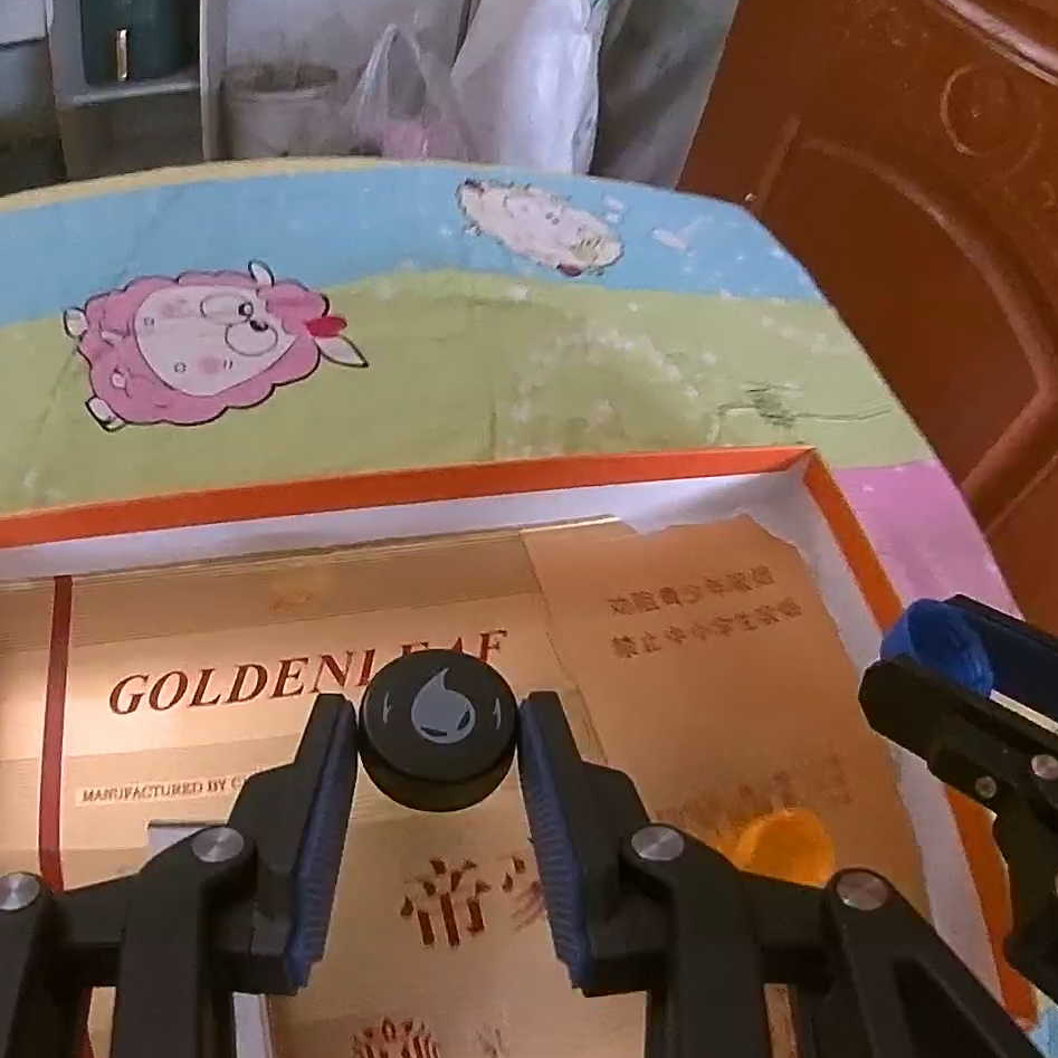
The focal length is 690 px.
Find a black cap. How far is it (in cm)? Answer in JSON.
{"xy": [437, 715], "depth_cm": 11.8}
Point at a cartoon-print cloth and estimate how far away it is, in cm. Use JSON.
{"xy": [226, 322], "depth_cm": 27.2}
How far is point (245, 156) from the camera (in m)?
1.363
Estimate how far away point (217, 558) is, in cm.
19.9
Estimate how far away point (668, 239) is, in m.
0.372
